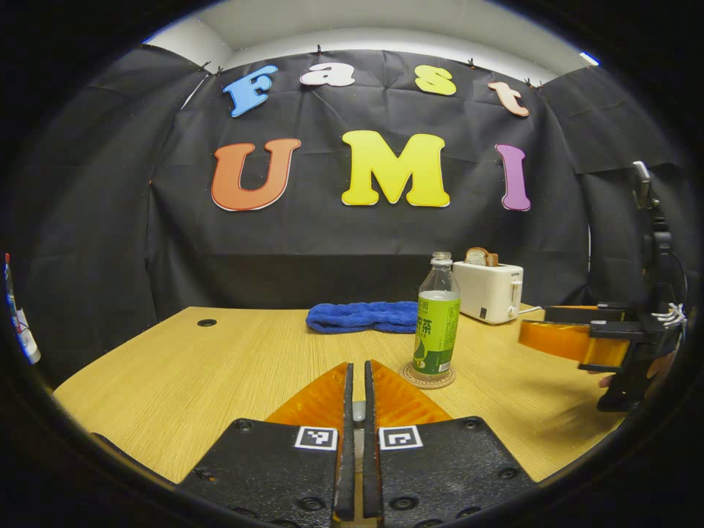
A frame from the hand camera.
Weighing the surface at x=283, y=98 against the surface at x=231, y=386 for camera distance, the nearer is the surface at x=231, y=386.
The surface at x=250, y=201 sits 64.3 cm from the camera.
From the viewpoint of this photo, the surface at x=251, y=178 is 64.7 cm away.
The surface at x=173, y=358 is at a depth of 29.3 cm.
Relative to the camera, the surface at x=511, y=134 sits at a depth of 63.7 cm.
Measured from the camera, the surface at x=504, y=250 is 67.4 cm away.
